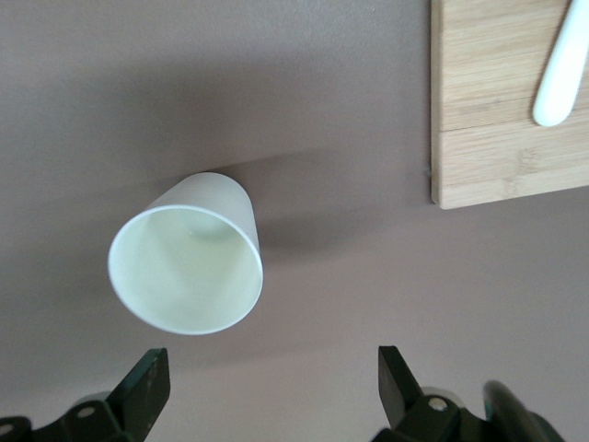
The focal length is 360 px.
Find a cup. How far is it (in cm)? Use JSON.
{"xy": [185, 262], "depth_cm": 22.8}
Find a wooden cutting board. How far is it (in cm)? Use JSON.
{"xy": [491, 45], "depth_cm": 20.1}
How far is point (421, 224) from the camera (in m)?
0.264
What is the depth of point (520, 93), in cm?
21.3
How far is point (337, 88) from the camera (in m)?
0.219
